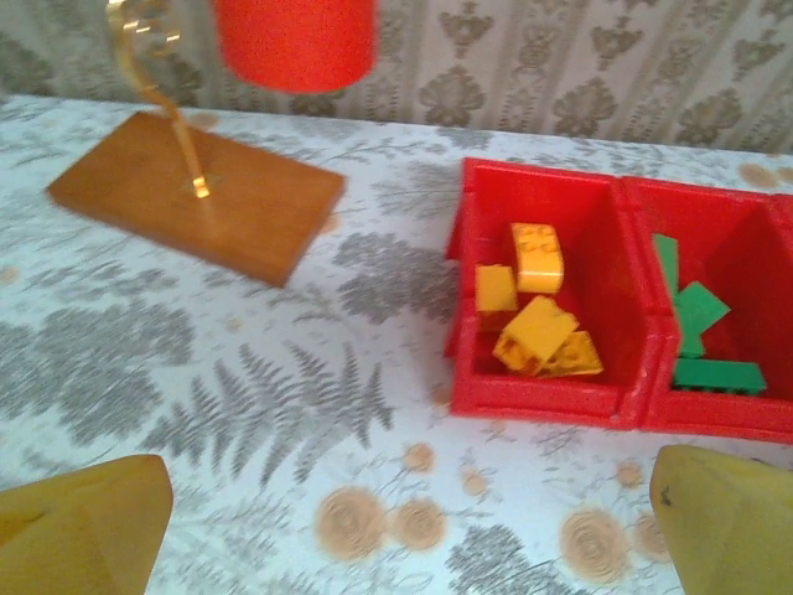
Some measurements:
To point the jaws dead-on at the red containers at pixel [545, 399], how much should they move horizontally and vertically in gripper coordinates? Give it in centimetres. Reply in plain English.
Go 8.8 cm to the right and 11.5 cm down.
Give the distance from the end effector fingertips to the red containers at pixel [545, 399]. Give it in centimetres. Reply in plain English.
Looks like 22.5 cm.
